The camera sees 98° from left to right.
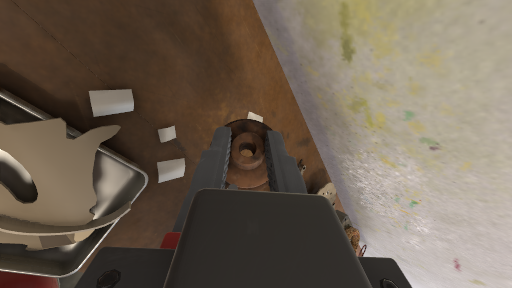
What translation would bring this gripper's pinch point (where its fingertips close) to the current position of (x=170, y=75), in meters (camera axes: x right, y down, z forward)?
(-0.082, -0.067, 0.063)

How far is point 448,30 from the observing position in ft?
0.675

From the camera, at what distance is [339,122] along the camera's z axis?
0.417 metres

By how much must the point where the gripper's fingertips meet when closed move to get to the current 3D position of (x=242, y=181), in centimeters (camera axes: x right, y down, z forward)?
(-0.4, 3.2, 0.2)

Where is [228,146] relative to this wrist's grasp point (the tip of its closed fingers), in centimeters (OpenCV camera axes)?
(-1.2, 0.5, -2.4)

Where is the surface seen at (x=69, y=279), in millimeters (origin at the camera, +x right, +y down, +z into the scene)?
(-657, 477, 790)

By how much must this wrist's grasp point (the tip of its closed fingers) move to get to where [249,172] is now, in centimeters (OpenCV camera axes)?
(0.1, 2.6, 0.4)

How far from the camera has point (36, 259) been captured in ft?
0.624

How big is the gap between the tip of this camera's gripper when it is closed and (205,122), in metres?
0.121

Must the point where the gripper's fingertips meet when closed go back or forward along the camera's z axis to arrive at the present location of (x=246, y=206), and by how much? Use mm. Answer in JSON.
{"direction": "back", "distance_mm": 123}

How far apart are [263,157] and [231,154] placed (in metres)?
0.028

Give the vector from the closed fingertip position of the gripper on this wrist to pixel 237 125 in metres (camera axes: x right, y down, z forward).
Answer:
(-0.009, -0.011, 0.012)

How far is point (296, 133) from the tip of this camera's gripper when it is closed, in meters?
0.250

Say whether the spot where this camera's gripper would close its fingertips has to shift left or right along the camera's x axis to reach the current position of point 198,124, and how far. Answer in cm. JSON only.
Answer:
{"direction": "left", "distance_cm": 6.3}

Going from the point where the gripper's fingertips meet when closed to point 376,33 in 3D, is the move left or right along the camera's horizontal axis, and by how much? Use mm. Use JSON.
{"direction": "right", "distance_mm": 139}

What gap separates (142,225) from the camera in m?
0.255

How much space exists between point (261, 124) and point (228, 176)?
50 millimetres

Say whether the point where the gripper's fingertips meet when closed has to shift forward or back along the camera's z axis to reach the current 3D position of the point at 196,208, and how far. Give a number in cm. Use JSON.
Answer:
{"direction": "back", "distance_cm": 12.5}

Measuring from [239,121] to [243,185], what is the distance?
0.051m

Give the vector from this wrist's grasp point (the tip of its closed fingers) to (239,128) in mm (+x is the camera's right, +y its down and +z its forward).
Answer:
(-7, -9, 11)
